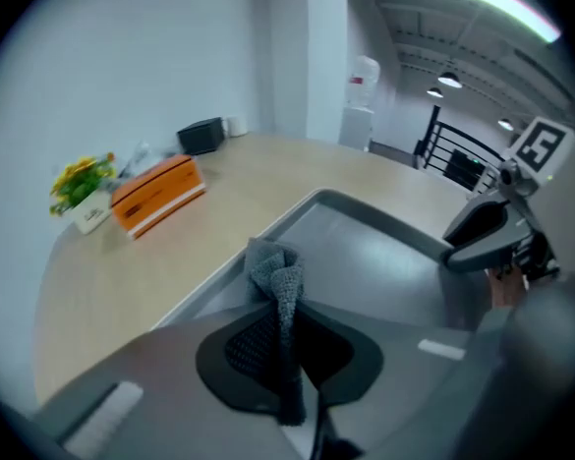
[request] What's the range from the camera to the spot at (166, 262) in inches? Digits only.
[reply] 6.2
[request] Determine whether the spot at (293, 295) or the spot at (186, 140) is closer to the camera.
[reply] spot at (293, 295)
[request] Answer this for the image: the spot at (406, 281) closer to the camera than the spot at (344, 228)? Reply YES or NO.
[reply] YES.
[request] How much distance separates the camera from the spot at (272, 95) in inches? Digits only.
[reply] 30.0
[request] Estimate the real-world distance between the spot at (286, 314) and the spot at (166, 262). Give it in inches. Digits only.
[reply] 6.7
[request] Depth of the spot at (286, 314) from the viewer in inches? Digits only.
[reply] 3.5
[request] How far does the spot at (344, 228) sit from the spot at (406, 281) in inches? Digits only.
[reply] 3.5
